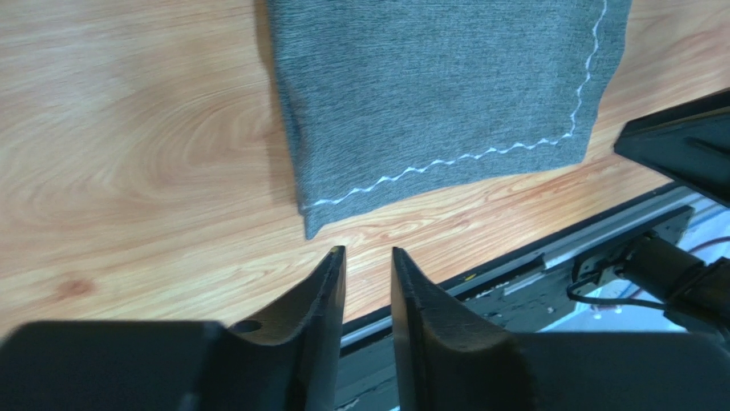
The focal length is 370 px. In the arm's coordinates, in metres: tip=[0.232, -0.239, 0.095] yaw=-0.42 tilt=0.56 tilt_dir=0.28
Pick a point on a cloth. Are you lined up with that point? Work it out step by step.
Cloth: at (439, 92)
Spot straight below the gripper: (307, 176)
Gap right in the image: about 0.091 m
Gap up in the image: about 0.039 m
Image right, in the arm's axes = (cos(yaw), sin(yaw)) = (cos(-0.42), sin(-0.42)) = (0.913, -0.408)
Image up, in the arm's axes = (-sin(yaw), cos(yaw)) = (0.408, 0.913)
Move = gap right * image right + gap up * image up = 0.091 * (0.913, -0.408) + 0.039 * (0.408, 0.913) = (0.099, -0.002) m
New position = tip + move = (0.232, -0.239) + (0.099, -0.002) = (0.331, -0.241) m
Length of the move = sqrt(0.099^2 + (-0.002)^2) = 0.099 m
Lined up (within 0.02 m)? 0.099 >= 0.02, so no
